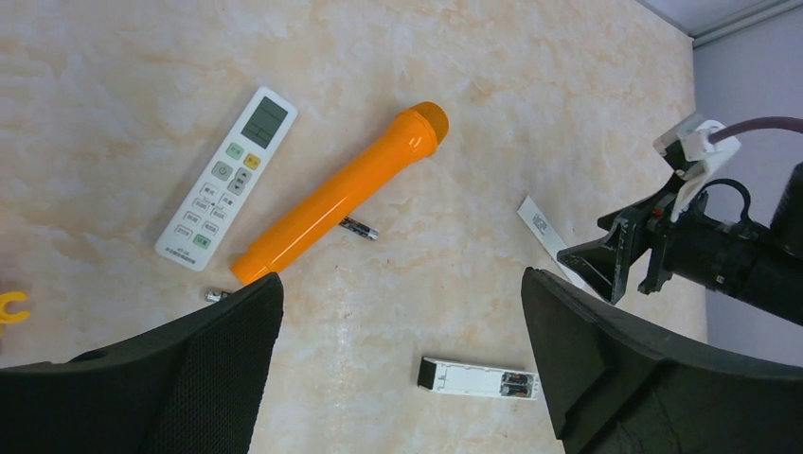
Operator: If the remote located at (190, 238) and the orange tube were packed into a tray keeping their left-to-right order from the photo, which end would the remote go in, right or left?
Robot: left
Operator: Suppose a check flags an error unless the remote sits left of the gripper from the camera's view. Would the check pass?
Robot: yes
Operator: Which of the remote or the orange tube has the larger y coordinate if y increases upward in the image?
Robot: the orange tube
